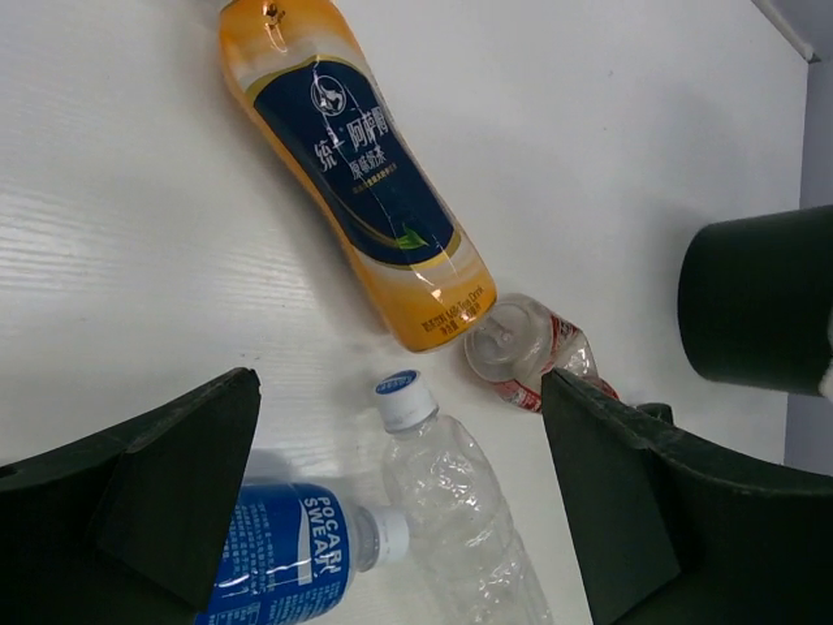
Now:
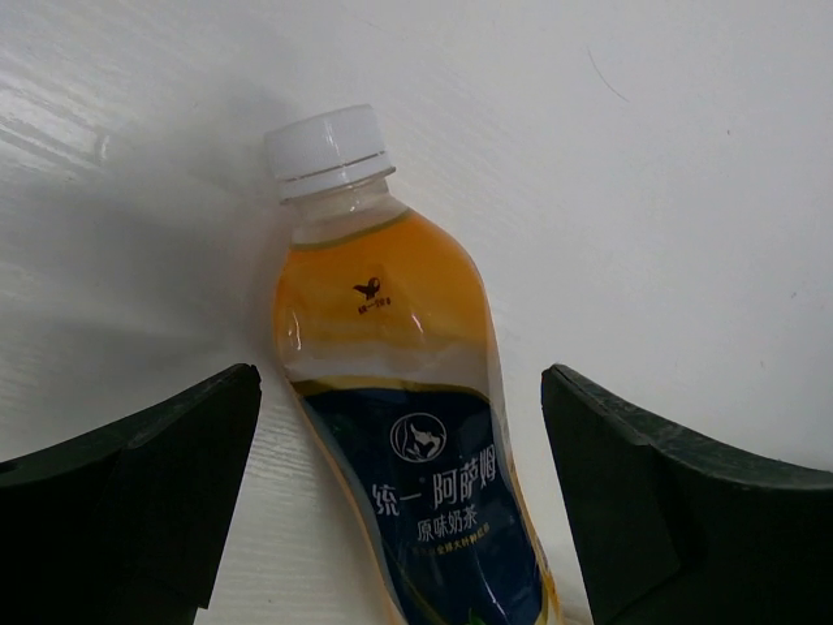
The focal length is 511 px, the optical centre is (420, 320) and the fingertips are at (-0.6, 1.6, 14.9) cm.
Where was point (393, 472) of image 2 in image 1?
[322, 126]
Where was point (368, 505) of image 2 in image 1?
[317, 170]
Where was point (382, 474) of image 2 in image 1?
[316, 133]
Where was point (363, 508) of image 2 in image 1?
[314, 176]
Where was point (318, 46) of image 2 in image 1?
out of view
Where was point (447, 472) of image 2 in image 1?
[354, 121]
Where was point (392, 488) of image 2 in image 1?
[326, 142]
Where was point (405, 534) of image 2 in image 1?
[345, 179]
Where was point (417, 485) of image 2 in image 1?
[339, 133]
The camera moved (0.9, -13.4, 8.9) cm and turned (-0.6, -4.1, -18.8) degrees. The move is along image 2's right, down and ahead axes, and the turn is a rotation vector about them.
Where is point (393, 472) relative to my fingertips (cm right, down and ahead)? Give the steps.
Same point in image 1: (322, 126)
Lens distortion: small
Without the rotation = (322, 126) rotated by (0.6, 4.1, 18.8) degrees = (427, 106)
Disparity in y = 106 − 472 = -366 px
Pixels from centre = 106 − 320 = -214 px
Depth = (focal length × move down − pixels from centre × move ahead) ÷ disparity = (511 × (-13.4) − (-214) × 8.9) ÷ (-366) = (-6847.4 − (-1904.6)) ÷ (-366) = -4942.8 ÷ (-366) = 13.5 cm
Right of the camera = (x − centre x) × depth ÷ focal length = (393 − 420) × 13.5 ÷ 511 = -0.7 cm
Down from the camera = (y − centre y) × depth ÷ focal length = (472 − 320) × 13.5 ÷ 511 = 4.0 cm
Offset = (right, down, depth) − fingertips = (-0.7, 4.0, 13.5) − (-0.6, 1.6, 14.9) = (-0.1, 2.4, -1.4) cm
Is that point where the fingertips would close? maybe
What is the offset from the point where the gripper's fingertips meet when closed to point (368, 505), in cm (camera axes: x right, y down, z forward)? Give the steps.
Same point in image 1: (317, 170)
Lens distortion: small
Without the rotation = (317, 170) rotated by (0.6, 4.1, 18.8) degrees = (408, 146)
Disparity in y = 146 − 505 = -359 px
Pixels from centre = 146 − 320 = -174 px
Depth = (focal length × move down − pixels from centre × move ahead) ÷ disparity = (511 × (-13.4) − (-174) × 8.9) ÷ (-359) = (-6847.4 − (-1548.6)) ÷ (-359) = -5298.8 ÷ (-359) = 14.8 cm
Right of the camera = (x − centre x) × depth ÷ focal length = (368 − 420) × 14.8 ÷ 511 = -1.5 cm
Down from the camera = (y − centre y) × depth ÷ focal length = (505 − 320) × 14.8 ÷ 511 = 5.4 cm
Offset = (right, down, depth) − fingertips = (-1.5, 5.4, 14.8) − (-0.6, 1.6, 14.9) = (-0.9, 3.8, -0.1) cm
Is that point where the fingertips would close? no
